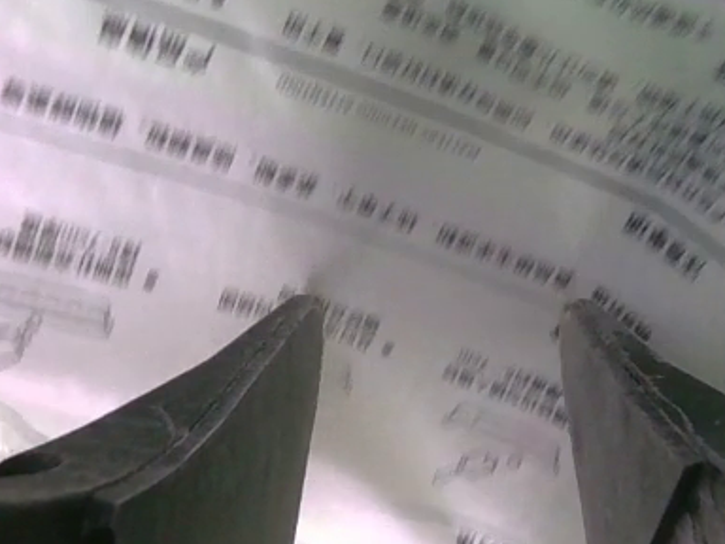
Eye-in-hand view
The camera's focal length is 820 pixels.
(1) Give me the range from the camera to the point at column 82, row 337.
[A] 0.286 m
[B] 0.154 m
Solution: B
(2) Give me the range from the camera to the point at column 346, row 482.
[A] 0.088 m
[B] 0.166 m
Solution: B
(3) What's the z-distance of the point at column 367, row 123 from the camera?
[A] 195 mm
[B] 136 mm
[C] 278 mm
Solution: B
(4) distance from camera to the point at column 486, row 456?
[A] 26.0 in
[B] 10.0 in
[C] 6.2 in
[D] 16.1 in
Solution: C
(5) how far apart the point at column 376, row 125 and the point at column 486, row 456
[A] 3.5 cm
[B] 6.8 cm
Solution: B
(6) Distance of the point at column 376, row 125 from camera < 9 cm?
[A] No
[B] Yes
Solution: A
